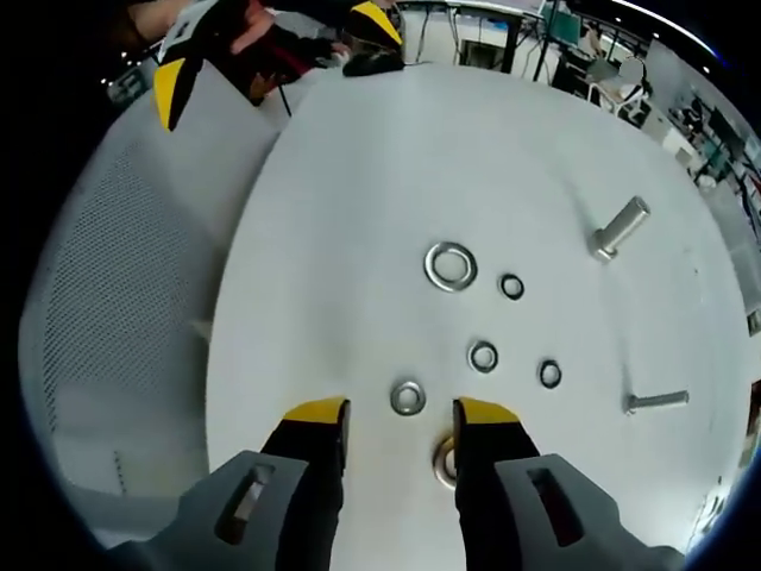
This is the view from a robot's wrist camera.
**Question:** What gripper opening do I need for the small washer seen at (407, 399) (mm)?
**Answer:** 18 millimeters

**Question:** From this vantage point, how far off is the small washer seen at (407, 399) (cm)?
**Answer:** 12.5 centimeters

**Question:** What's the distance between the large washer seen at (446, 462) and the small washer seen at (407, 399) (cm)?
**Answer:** 4.2 centimeters

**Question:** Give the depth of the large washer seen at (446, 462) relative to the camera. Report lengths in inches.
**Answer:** 4.3 inches

